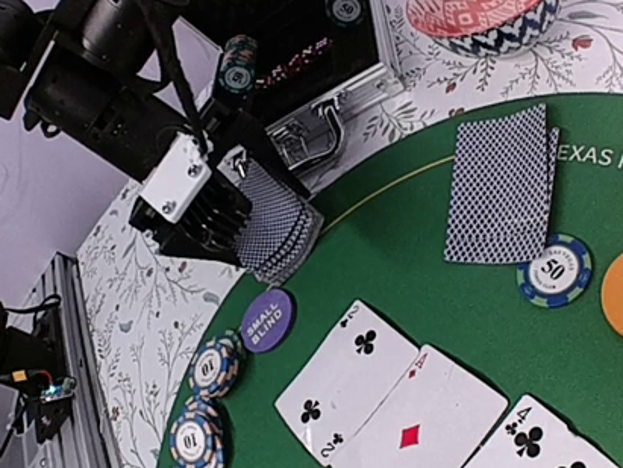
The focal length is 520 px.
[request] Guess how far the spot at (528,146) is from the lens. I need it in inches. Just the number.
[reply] 11.0
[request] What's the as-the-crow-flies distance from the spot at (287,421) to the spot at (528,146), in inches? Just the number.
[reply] 8.5
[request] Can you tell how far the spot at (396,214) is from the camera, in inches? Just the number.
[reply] 13.0
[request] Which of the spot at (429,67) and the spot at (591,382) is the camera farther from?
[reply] spot at (429,67)
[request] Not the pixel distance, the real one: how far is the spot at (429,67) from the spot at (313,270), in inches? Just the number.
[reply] 7.2
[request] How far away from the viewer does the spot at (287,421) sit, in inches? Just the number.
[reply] 11.7
